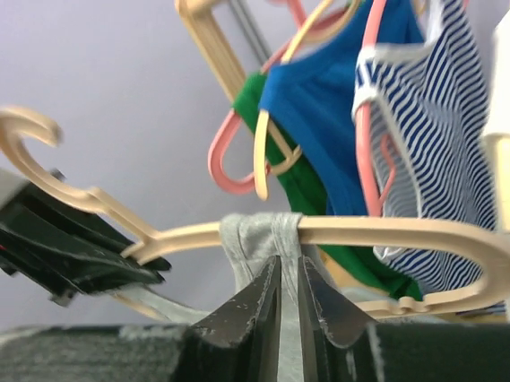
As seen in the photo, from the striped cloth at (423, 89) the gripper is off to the left.
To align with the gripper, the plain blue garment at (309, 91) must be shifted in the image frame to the left.
